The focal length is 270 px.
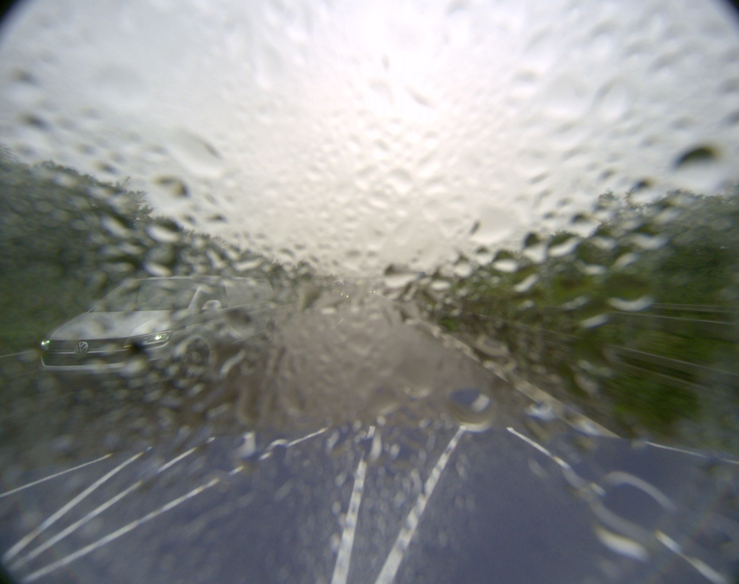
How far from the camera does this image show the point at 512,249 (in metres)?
61.3

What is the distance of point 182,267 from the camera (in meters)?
29.0

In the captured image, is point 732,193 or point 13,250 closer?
point 13,250

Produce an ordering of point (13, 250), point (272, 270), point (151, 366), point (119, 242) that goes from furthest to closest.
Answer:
point (272, 270), point (119, 242), point (13, 250), point (151, 366)

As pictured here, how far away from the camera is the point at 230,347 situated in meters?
5.60

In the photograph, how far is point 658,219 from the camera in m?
30.2

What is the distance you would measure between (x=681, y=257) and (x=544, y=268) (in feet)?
70.0

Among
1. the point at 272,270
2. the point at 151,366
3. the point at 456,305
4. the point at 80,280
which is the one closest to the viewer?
the point at 151,366

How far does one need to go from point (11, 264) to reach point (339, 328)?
2136 cm

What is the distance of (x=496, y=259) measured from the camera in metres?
67.2

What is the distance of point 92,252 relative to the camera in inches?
733

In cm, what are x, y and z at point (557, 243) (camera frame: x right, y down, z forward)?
(3085, -793, 4351)

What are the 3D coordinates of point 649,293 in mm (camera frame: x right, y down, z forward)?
(5676, 30, 5361)

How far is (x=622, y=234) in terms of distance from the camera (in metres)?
31.9

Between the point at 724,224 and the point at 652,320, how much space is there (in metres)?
30.8

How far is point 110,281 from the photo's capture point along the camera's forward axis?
810 inches

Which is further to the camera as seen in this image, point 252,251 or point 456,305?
point 252,251

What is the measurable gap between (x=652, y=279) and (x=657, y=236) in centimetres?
3606

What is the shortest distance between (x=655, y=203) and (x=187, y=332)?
163 feet

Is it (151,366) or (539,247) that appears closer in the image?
(151,366)

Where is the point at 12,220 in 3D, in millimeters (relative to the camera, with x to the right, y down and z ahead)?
(-19621, -3898, 15027)

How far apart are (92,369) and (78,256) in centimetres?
2064

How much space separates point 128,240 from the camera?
22180 millimetres
